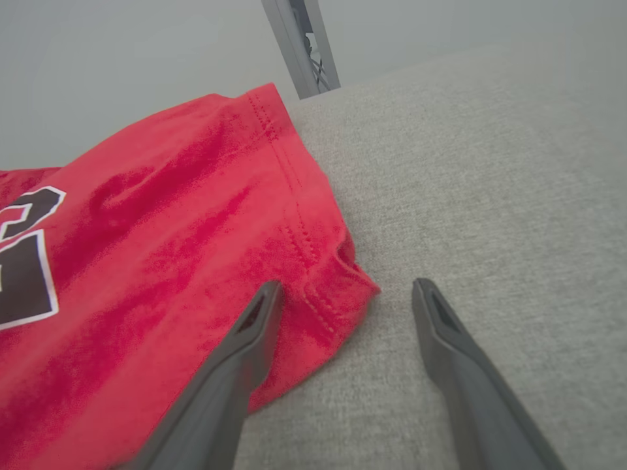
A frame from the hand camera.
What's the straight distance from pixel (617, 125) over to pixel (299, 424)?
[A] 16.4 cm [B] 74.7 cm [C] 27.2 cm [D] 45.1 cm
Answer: A
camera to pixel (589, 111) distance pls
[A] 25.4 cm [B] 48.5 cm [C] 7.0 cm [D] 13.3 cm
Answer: D
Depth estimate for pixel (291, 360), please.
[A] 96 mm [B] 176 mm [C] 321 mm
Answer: A
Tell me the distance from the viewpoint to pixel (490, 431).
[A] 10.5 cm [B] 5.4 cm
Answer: B
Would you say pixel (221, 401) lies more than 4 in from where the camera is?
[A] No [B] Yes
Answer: A
